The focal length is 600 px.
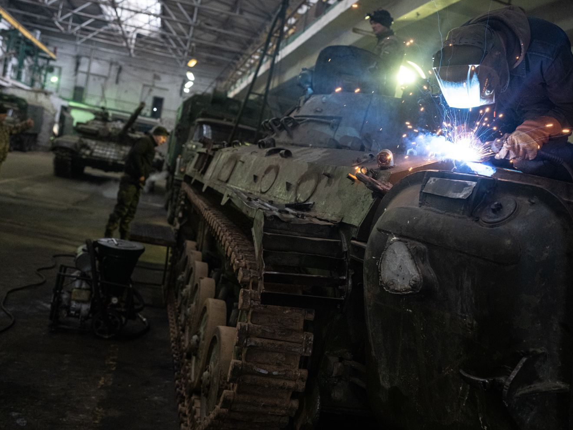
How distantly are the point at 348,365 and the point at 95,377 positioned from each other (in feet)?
7.83

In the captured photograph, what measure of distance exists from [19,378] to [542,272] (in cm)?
374

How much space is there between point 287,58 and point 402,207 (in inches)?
602

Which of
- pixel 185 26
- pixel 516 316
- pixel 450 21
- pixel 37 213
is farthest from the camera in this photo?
pixel 185 26

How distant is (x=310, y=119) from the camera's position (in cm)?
544

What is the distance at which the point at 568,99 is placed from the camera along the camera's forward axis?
3223mm

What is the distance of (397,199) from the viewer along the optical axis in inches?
107

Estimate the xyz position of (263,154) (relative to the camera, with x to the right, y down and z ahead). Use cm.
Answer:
(-20, -51, 507)

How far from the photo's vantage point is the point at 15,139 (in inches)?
1149

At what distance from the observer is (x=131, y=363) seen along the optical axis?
5.15 m

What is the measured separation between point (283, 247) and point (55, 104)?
117 ft

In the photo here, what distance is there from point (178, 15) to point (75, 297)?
2570 centimetres

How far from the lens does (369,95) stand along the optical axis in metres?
5.13

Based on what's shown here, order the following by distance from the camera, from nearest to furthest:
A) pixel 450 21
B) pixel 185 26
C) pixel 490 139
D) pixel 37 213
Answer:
pixel 490 139 < pixel 450 21 < pixel 37 213 < pixel 185 26

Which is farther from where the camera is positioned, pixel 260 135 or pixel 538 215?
pixel 260 135

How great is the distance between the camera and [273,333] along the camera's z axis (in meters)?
3.03

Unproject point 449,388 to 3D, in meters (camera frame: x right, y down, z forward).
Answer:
(0.64, 0.68, 2.33)

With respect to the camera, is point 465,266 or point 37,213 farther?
point 37,213

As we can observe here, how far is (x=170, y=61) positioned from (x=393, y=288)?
40595mm

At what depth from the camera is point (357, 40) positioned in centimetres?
1242

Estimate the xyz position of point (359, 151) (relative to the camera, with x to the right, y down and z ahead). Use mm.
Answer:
(509, -444, 4195)

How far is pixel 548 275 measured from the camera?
2.09 metres

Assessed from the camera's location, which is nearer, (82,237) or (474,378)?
(474,378)
